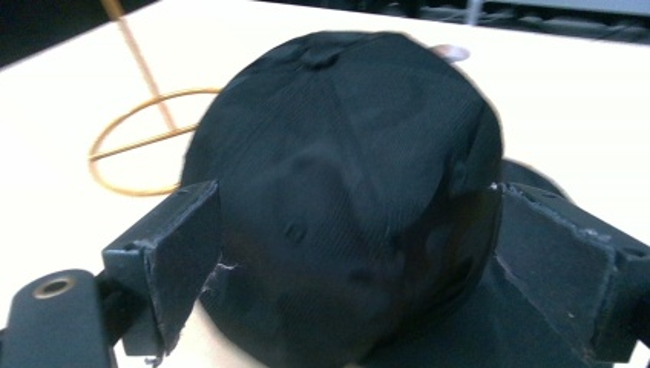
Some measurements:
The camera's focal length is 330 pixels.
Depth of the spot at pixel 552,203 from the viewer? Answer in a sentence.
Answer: That's 77 millimetres.
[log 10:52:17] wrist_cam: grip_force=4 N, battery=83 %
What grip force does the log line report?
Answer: The log line reports a grip force of 4 N.
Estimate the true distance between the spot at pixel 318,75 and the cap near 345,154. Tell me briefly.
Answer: roughly 47 millimetres
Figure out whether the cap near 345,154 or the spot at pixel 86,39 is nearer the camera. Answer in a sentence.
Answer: That's the cap near 345,154.
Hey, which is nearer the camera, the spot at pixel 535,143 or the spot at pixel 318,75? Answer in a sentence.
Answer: The closer one is the spot at pixel 318,75.
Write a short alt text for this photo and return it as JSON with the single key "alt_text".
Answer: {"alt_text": "A black baseball cap on a pale tabletop between two dark gripper fingers, with a gold-coloured wire ring stand behind it."}
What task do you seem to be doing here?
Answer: I seem to be grasping or placing a black cap on a table, perhaps in connection with the gold-coloured wire stand nearby.
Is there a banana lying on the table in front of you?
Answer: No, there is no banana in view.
